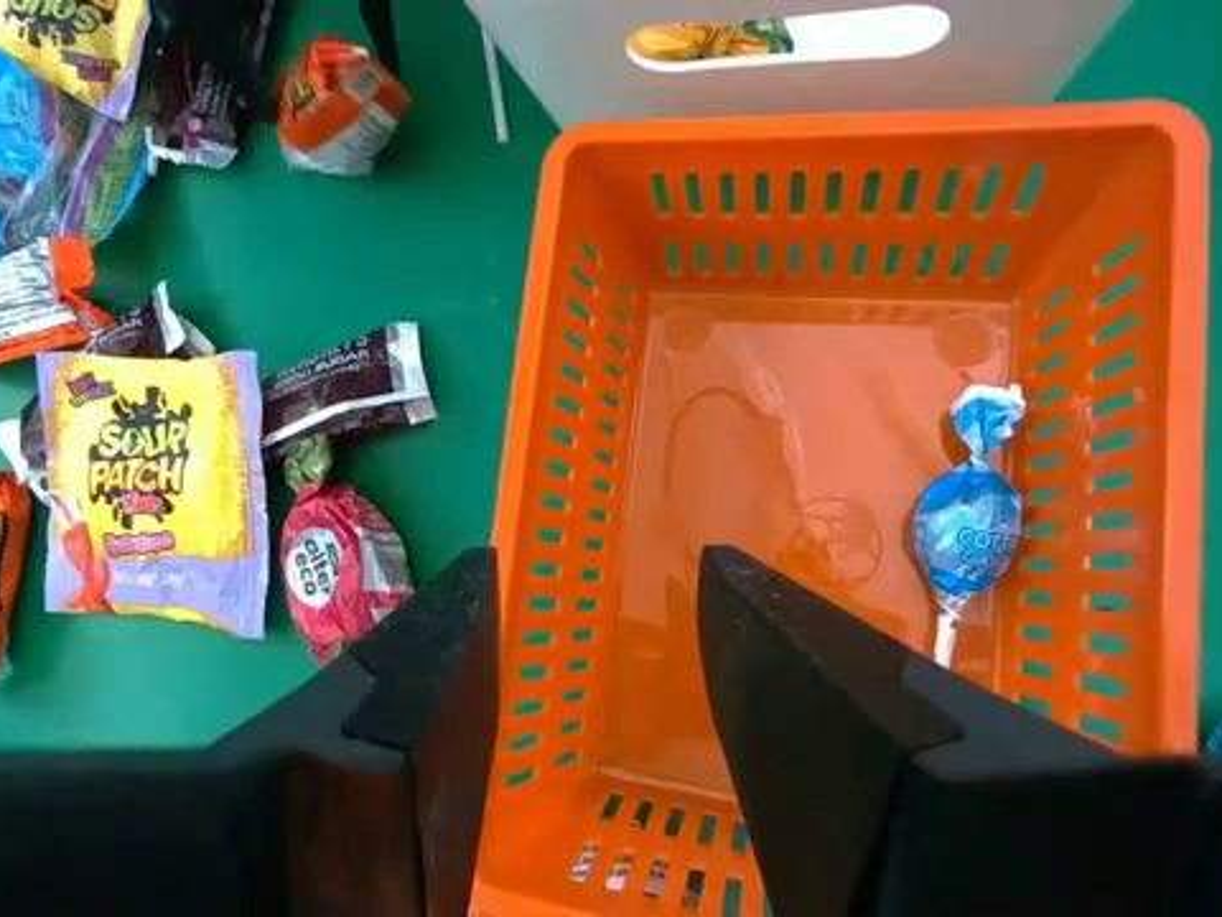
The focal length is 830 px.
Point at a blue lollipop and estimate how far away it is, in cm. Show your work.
Location: (961, 520)
Edge pixels: (965, 613), (970, 386)
Apparent span = √((970 - 965)² + (613 - 386)²) = 227 px
Physical span ≈ 4.9 cm
Depth = focal length · physical span / apparent span = 830 · 4.9 / 227 = 17.9 cm
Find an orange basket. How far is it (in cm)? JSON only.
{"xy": [548, 459], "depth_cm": 17.2}
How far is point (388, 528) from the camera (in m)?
0.220
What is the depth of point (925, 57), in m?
0.153
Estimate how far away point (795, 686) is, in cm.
7.8
